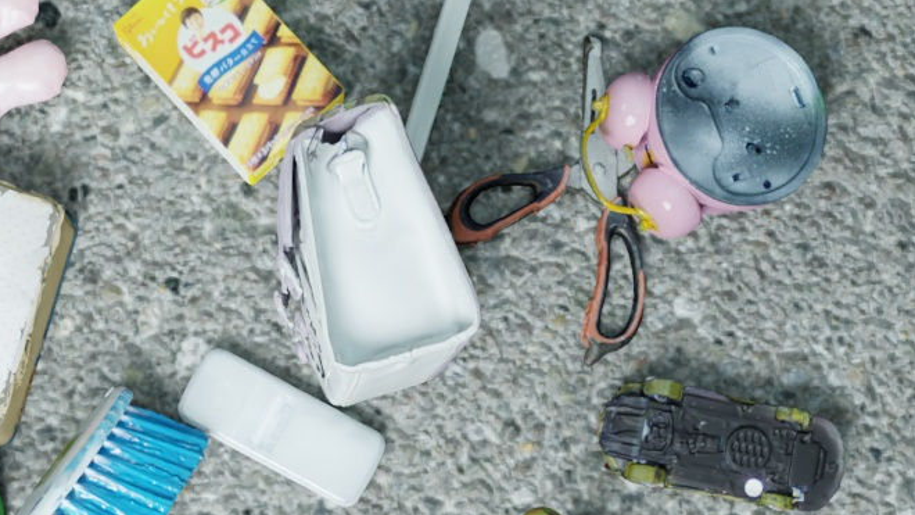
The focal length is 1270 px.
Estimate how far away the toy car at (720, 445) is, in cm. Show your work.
Opposite edges: (602, 420), (842, 465)
Actual span across the line of sight ≈ 15.9 cm
Span in pixels = √((842 − 602)² + (465 − 420)²) = 244 px
Distance from the camera = focal length × actual span ÷ span in pixels = 1270 × 15.9 ÷ 244 = 82.8 cm
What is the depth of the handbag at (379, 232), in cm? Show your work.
Opposite edges: (302, 124), (417, 384)
Actual span across the line of sight ≈ 17.0 cm
Span in pixels = √((417 − 302)² + (384 − 124)²) = 284 px
Distance from the camera = focal length × actual span ÷ span in pixels = 1270 × 17.0 ÷ 284 = 76.0 cm
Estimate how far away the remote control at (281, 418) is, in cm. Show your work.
Opposite edges: (190, 378), (373, 476)
Actual span across the line of sight ≈ 13.7 cm
Span in pixels = √((373 − 190)² + (476 − 378)²) = 208 px
Distance from the camera = focal length × actual span ÷ span in pixels = 1270 × 13.7 ÷ 208 = 83.6 cm
